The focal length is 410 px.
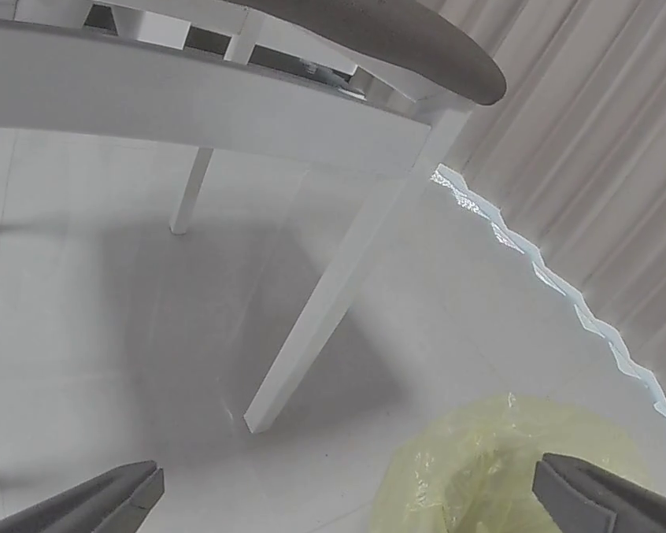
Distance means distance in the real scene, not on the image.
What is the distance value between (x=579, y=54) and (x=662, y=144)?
1.472 feet

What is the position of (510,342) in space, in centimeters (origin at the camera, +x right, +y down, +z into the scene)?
(41.1, 17.7, 88.9)

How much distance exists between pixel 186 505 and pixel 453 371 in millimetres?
513

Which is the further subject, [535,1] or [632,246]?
[535,1]

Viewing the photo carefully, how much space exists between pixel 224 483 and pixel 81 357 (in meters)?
0.222

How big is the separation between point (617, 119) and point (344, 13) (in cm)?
141.3

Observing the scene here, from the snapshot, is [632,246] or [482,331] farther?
[632,246]

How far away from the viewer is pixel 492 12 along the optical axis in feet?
4.669

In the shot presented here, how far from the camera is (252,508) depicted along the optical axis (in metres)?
0.391

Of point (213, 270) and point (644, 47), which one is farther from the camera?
point (644, 47)

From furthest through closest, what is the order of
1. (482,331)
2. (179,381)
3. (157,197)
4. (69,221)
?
(482,331), (157,197), (69,221), (179,381)

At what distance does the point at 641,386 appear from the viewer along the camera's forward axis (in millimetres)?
1047

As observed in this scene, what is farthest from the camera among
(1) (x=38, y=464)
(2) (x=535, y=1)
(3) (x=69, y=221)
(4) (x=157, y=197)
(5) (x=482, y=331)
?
(2) (x=535, y=1)

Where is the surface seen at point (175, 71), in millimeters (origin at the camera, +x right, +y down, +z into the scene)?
(-66, -81, 153)

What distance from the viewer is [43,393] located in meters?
0.376

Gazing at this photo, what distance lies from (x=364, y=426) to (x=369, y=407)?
36 millimetres

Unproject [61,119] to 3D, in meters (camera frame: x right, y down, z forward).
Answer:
(-0.110, -0.059, 0.141)

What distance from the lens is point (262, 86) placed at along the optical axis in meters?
0.180

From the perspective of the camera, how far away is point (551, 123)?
1332 millimetres

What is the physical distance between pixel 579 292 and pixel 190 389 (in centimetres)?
129.5

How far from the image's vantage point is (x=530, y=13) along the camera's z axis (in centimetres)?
129.6

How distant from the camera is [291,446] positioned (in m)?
0.472

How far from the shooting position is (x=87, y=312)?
47.8cm
